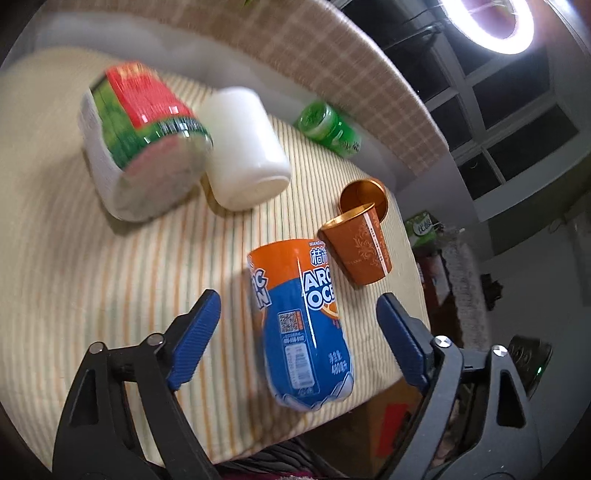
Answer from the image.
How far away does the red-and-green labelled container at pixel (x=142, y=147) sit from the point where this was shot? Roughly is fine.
0.09m.

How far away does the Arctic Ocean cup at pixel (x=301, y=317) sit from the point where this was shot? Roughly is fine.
0.14m.

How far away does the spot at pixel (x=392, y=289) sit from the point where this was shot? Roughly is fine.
0.35m.

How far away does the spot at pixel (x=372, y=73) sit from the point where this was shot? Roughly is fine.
0.28m.

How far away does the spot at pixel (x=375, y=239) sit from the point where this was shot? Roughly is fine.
0.24m.

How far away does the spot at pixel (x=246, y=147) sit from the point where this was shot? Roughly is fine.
0.16m.

